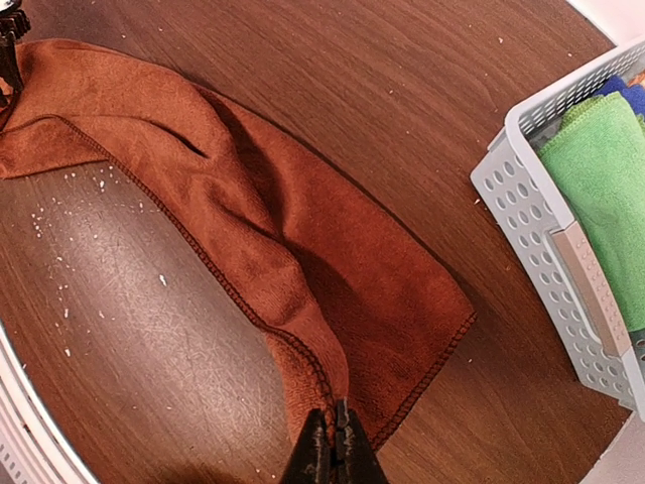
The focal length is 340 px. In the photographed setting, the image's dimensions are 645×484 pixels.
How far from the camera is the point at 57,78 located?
0.846 feet

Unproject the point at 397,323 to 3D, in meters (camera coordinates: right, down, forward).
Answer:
(0.046, 0.054, 0.215)

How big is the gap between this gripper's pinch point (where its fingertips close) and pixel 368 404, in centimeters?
12.1

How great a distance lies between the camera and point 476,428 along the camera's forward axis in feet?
0.662

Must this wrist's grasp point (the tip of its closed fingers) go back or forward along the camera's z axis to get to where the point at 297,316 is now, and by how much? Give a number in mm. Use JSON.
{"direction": "forward", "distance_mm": 111}

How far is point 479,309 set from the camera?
0.217 metres

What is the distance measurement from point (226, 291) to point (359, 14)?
262 millimetres

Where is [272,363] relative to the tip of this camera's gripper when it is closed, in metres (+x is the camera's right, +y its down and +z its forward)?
(-0.038, 0.027, 0.122)

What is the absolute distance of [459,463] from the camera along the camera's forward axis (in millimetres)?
197

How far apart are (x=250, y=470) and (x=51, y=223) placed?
10.41 inches

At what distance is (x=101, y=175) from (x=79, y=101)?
0.321ft

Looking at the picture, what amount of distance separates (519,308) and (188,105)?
0.287 metres

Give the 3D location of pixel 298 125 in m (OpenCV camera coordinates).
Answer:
(-0.021, -0.085, 0.244)

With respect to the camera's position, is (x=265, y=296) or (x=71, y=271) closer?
(x=265, y=296)

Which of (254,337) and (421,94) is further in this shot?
(421,94)

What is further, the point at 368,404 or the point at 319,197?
the point at 319,197

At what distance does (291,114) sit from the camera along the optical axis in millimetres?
246

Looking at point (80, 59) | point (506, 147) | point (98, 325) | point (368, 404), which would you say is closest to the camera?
point (506, 147)

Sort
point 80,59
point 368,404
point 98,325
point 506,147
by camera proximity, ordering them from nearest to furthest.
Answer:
1. point 506,147
2. point 368,404
3. point 98,325
4. point 80,59

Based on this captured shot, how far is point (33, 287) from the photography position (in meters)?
0.227

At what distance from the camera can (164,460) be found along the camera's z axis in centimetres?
20.1

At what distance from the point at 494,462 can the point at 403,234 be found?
0.186 m

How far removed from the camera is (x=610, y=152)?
6.54 inches

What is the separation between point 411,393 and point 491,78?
25.9cm

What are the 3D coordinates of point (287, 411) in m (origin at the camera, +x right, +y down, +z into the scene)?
(-0.026, 0.113, 0.205)

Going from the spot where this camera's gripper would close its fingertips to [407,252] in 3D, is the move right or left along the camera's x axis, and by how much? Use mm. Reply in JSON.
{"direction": "right", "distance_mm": 51}

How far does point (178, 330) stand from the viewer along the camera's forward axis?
0.219 meters
